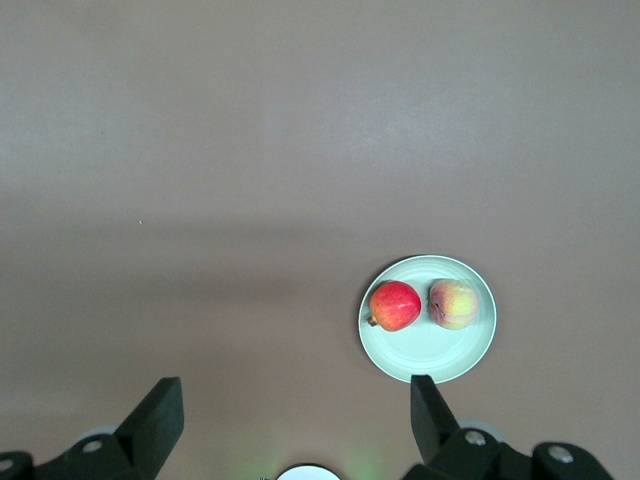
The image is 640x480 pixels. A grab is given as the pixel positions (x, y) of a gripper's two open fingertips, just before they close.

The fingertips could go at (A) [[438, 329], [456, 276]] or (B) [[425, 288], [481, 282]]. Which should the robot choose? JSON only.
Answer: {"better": "A", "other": "slips"}

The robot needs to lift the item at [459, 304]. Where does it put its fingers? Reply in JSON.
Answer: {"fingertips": [[429, 321], [476, 286]]}

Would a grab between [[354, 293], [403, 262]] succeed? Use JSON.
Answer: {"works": false, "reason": "misses"}

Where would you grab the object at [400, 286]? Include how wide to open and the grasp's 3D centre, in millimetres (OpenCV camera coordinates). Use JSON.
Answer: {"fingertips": [[366, 314], [422, 293]], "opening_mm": 90, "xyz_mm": [109, 94, 585]}

